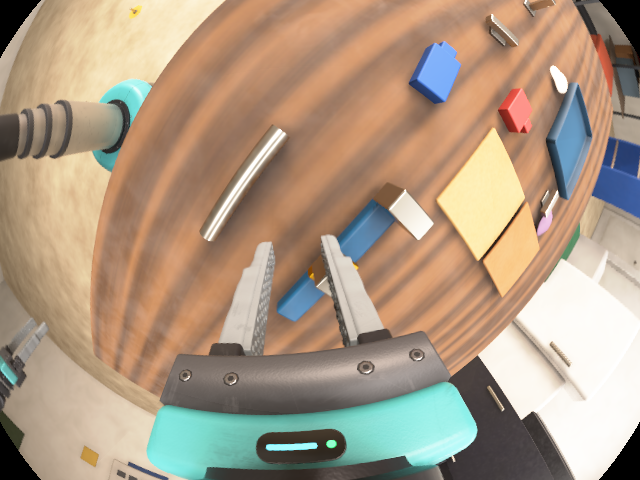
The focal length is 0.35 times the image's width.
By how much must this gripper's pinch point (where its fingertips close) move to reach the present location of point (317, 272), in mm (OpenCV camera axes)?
(15, 19, 9)

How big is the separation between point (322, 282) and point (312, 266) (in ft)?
0.10

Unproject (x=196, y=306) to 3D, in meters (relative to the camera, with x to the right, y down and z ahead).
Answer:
(-0.144, 0.078, 0.224)

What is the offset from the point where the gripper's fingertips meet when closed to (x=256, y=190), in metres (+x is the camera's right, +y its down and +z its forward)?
(-0.037, -0.049, 0.014)

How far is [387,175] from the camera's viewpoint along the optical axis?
188 millimetres

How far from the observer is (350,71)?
148 millimetres

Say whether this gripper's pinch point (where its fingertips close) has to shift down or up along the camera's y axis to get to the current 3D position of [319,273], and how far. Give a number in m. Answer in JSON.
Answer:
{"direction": "down", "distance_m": 0.020}

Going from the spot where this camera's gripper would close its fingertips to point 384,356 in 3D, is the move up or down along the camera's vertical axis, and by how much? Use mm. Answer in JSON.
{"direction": "down", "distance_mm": 26}

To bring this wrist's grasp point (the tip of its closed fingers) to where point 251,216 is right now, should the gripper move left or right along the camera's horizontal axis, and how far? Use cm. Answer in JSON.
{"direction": "left", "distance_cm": 4.4}

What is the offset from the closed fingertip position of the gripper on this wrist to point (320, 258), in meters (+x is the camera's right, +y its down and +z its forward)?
(0.018, 0.009, 0.020)

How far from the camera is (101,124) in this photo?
1.138ft

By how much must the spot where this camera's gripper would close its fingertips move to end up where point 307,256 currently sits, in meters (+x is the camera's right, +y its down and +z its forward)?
(0.005, 0.009, 0.045)

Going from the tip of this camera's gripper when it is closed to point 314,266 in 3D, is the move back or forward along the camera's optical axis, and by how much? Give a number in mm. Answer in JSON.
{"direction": "forward", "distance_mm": 20}

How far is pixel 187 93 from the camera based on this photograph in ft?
0.45

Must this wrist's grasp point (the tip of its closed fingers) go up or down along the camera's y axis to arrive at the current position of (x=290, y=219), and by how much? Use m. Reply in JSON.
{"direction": "up", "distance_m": 0.025}

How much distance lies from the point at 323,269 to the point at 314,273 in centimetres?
1.2

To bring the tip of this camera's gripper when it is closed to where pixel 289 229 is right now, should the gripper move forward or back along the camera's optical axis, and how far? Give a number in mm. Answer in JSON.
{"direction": "forward", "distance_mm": 32}

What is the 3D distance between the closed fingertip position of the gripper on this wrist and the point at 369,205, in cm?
7.4

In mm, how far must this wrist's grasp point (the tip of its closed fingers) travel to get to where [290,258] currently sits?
47
